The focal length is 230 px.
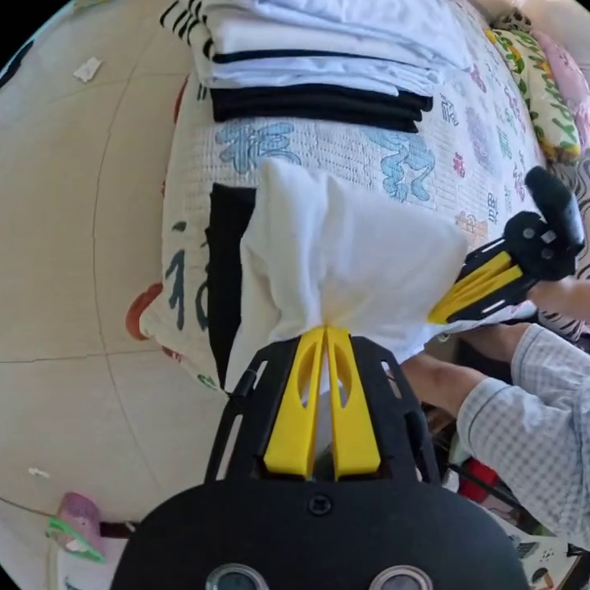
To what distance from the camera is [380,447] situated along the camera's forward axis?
0.056 m

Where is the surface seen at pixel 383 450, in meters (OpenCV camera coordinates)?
(0.026, 0.046, 0.055)

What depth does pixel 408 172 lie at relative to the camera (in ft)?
0.874

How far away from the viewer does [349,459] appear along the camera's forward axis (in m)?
0.054

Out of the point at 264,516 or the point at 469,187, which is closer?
the point at 264,516

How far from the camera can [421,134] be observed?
0.268 metres

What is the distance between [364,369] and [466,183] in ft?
1.430

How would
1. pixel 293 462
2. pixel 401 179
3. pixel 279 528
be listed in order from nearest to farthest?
pixel 279 528 → pixel 293 462 → pixel 401 179

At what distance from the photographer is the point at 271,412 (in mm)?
72

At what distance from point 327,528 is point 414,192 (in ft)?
1.133

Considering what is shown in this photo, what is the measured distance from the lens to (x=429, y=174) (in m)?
0.283

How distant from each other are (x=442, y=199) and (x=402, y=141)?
11.1 cm

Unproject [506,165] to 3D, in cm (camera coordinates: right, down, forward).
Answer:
(53.1, -37.1, 38.4)

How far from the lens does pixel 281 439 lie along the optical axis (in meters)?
0.063

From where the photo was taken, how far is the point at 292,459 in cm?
5.7

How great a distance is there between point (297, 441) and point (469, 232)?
45.3 centimetres

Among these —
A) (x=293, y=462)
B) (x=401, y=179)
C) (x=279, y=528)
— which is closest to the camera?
(x=279, y=528)

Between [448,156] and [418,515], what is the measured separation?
45.1cm

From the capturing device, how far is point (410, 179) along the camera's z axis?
0.884 ft

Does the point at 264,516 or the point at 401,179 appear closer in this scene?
the point at 264,516

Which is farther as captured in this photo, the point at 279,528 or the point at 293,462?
the point at 293,462

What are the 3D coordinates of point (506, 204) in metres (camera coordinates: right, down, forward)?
(0.511, -0.250, 0.394)
